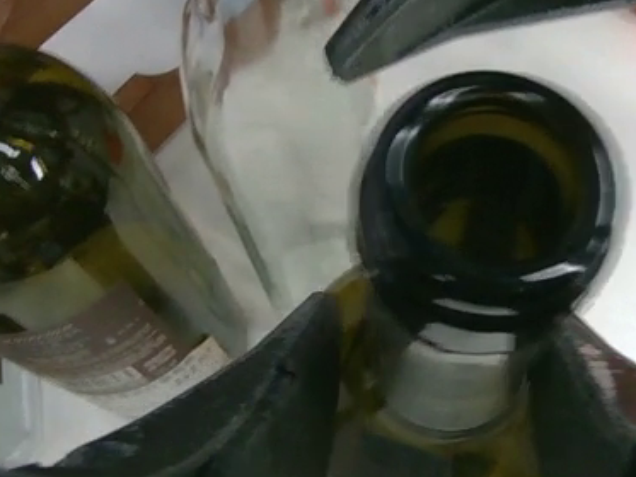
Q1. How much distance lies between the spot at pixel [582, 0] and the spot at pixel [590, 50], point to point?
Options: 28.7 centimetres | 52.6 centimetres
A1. 28.7 centimetres

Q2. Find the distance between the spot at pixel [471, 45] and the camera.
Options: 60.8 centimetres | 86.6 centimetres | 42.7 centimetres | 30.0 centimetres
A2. 42.7 centimetres

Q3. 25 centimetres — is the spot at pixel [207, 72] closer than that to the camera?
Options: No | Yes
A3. Yes

